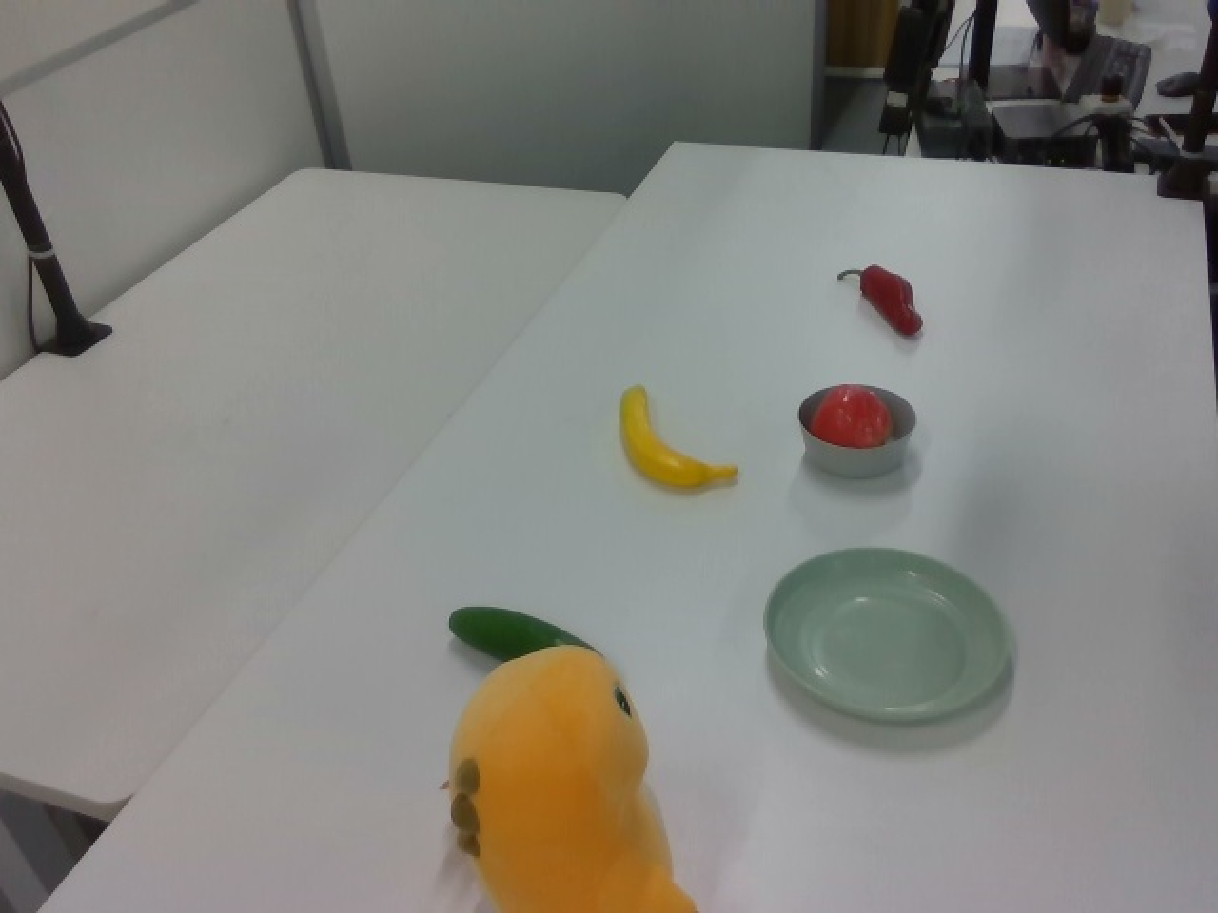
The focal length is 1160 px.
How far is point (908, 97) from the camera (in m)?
0.979
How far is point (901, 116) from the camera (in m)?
0.987
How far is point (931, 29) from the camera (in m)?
0.965
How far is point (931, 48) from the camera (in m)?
0.968
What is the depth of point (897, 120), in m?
0.984
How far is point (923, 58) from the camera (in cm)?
96.8
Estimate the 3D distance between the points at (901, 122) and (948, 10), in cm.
13.0
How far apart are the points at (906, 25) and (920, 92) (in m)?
0.135
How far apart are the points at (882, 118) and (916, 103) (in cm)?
9.4
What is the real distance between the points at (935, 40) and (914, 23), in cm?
4.5
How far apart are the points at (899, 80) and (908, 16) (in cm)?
5.0
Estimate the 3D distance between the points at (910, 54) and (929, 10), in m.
0.044
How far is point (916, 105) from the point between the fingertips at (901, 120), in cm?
4.4
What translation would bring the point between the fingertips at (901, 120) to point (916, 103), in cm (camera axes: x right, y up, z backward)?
2.1, 2.4, -3.0
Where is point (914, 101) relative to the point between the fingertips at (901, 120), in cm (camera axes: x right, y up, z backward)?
2.0, 2.6, -3.0
